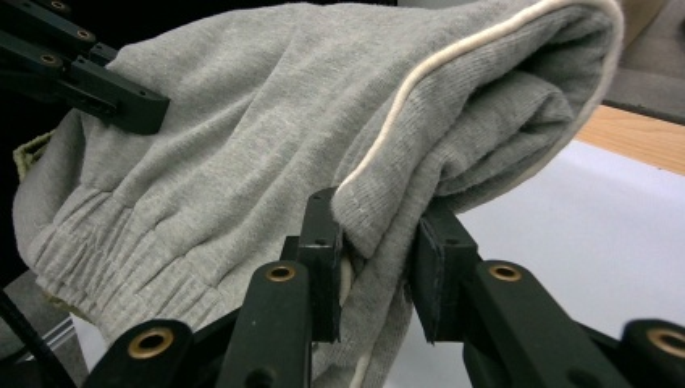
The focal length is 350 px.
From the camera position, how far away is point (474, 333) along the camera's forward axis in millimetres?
70

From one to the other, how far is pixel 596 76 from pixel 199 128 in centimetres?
15.3

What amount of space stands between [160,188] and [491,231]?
0.275m

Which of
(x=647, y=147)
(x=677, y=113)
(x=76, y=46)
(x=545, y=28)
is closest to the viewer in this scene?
(x=545, y=28)

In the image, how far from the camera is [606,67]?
0.088 m

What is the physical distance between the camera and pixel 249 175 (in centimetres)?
13.5

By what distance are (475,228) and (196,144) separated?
0.845 ft

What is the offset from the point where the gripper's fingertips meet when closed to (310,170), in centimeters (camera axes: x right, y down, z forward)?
(-1.9, -1.4, 0.1)

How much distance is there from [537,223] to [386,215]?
28.7cm

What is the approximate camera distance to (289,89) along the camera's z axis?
0.144 meters

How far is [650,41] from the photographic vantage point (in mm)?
1329

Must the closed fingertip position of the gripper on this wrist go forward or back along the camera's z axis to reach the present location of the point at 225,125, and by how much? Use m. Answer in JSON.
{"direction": "forward", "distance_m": 0.053}

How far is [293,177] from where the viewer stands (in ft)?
0.382

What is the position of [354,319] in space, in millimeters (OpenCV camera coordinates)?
(3, 30, 85)

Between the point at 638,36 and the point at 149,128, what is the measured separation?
1.823 m

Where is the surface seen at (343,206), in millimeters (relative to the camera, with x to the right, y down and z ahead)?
(0, 3, 85)

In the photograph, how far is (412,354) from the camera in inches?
10.55

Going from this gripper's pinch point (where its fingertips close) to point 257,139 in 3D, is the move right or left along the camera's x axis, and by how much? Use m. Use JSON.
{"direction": "left", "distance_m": 0.043}

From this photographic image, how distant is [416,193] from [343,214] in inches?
0.73

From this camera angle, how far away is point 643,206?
30.4 centimetres

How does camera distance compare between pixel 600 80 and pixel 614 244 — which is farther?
pixel 614 244

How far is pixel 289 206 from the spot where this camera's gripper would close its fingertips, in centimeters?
2.6

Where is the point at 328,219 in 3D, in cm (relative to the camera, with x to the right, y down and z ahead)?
(-0.3, 0.6, 8.7)

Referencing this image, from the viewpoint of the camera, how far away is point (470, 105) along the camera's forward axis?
0.089m

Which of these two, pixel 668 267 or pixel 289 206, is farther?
pixel 668 267

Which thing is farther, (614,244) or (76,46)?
(614,244)

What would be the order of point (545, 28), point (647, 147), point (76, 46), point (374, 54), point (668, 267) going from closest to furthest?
point (545, 28), point (374, 54), point (76, 46), point (668, 267), point (647, 147)
